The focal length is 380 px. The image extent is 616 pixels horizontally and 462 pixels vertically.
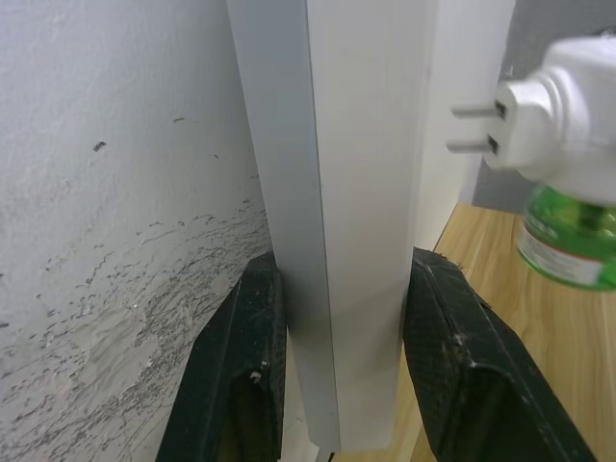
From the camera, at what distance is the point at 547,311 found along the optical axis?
1.262 feet

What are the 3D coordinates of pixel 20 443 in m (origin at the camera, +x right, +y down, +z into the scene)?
(-0.058, 0.044, 0.077)

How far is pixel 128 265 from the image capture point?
3.46 inches

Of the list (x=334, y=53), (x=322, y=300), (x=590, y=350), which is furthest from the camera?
(x=590, y=350)

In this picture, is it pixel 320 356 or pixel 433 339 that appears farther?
pixel 320 356

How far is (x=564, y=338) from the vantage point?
35.9cm

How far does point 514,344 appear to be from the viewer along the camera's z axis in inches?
2.45

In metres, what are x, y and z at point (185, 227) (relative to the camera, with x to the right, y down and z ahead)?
(-0.031, 0.000, 0.098)

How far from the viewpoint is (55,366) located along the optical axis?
80mm

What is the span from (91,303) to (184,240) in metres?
0.026

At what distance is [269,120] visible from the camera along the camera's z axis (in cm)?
6.5

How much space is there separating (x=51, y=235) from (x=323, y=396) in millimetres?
73

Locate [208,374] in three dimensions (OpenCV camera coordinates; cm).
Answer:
(-1.6, 2.4, 6.2)

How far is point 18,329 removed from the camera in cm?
7.1

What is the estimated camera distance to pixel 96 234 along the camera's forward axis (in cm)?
7.9

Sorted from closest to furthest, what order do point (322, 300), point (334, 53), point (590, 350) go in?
1. point (334, 53)
2. point (322, 300)
3. point (590, 350)

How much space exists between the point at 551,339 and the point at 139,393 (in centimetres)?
38.3

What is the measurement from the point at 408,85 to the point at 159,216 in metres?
0.063

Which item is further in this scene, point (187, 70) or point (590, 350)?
point (590, 350)

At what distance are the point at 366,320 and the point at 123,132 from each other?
0.210 ft

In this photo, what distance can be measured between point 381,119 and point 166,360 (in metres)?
0.088

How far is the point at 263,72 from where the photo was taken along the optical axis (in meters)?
0.062
